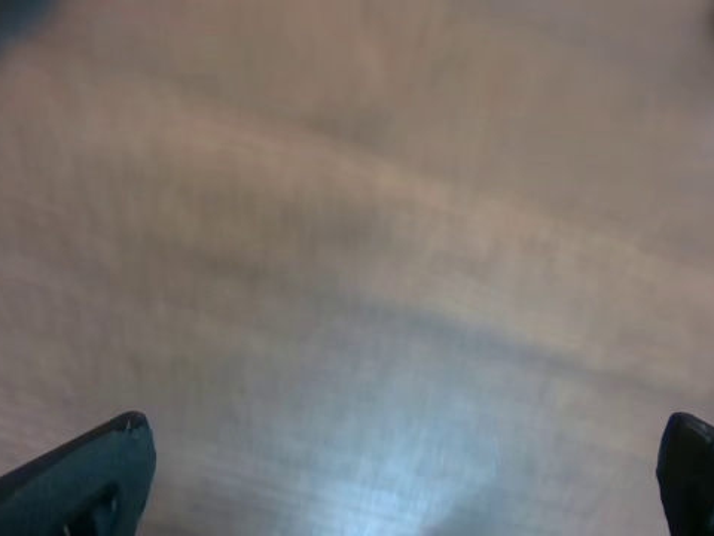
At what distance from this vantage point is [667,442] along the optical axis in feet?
0.285

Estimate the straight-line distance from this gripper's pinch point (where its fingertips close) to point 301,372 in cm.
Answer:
6.8

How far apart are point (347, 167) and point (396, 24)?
0.395ft

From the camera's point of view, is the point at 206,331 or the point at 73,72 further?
the point at 73,72

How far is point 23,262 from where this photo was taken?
16.2 centimetres

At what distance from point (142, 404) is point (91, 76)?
0.474ft

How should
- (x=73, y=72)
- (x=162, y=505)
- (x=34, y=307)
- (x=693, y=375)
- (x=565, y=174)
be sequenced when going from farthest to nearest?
(x=565, y=174) → (x=73, y=72) → (x=693, y=375) → (x=34, y=307) → (x=162, y=505)

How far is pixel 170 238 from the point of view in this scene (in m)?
0.176

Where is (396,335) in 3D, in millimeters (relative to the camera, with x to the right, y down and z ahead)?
(14, 24, 171)

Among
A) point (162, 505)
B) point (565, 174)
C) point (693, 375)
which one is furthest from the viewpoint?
point (565, 174)

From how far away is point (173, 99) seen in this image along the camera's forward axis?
0.696ft

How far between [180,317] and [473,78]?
200mm

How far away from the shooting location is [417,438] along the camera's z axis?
153 mm

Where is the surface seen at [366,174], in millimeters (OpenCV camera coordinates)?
(5, -40, 209)

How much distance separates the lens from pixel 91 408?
0.143 m

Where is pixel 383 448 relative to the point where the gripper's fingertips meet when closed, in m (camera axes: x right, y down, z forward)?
(0.001, 0.022, 0.055)

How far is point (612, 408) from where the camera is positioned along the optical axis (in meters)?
0.171

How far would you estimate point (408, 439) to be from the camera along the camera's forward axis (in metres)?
0.152

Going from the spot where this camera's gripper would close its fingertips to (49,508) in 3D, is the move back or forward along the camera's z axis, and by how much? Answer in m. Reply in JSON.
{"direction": "back", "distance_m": 0.024}

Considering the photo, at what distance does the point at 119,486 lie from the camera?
0.086 meters

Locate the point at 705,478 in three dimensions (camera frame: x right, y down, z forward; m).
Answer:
(0.058, 0.035, 0.074)

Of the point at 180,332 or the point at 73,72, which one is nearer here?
the point at 180,332

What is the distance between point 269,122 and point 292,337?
10.2 centimetres

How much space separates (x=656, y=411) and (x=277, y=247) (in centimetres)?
15.6

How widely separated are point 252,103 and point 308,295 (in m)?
0.099

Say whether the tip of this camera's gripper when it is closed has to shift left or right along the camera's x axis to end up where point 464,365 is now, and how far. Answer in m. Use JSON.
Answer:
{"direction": "right", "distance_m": 0.031}

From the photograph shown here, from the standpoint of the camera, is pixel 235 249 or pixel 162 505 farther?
pixel 235 249
